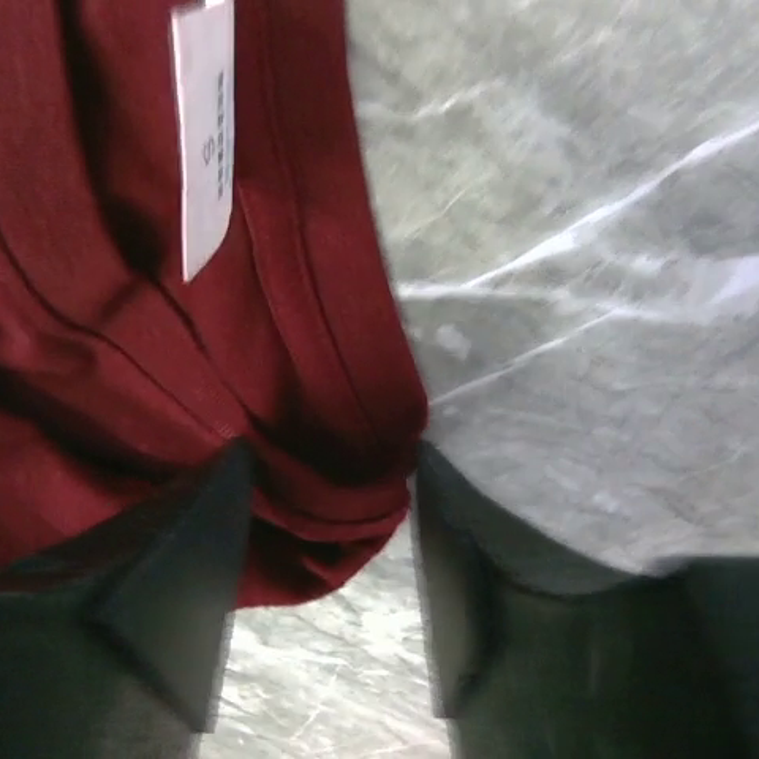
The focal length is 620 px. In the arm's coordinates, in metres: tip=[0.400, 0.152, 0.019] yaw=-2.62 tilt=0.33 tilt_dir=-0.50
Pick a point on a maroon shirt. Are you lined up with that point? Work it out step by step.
Maroon shirt: pixel (33, 372)
Where the gripper would land: (328, 453)
Offset right in the image ≈ -0.065 m
Offset up in the image ≈ 0.021 m
Image right, in the arm's axes = (cos(yaw), sin(yaw)) = (cos(-2.62), sin(-2.62)) = (-0.867, -0.498)
Image up, in the arm's axes = (-sin(yaw), cos(yaw)) = (0.498, -0.867)
Move = offset right × image right + offset up × image up = -0.065 × (-0.867, -0.498) + 0.021 × (0.498, -0.867) = (0.067, 0.014) m
New position = tip + move = (0.400, 0.152) + (0.067, 0.014) = (0.467, 0.166) m
Distance to move = √(0.067² + 0.014²) = 0.068 m
Lined up (within 0.02 m)? 0.068 ≥ 0.02, so no
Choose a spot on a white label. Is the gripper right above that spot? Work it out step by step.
White label: pixel (209, 151)
Where the gripper would land: (328, 453)
Offset right in the image ≈ -0.015 m
Offset up in the image ≈ 0.073 m
Image right, in the arm's axes = (cos(yaw), sin(yaw)) = (cos(-2.62), sin(-2.62)) = (-0.867, -0.498)
Image up, in the arm's axes = (-sin(yaw), cos(yaw)) = (0.498, -0.867)
Move = offset right × image right + offset up × image up = -0.015 × (-0.867, -0.498) + 0.073 × (0.498, -0.867) = (0.049, -0.056) m
New position = tip + move = (0.400, 0.152) + (0.049, -0.056) = (0.449, 0.096) m
Distance to move = √(0.049² + (-0.056)²) = 0.074 m
Lined up (within 0.02 m)? 0.074 ≥ 0.02, so no
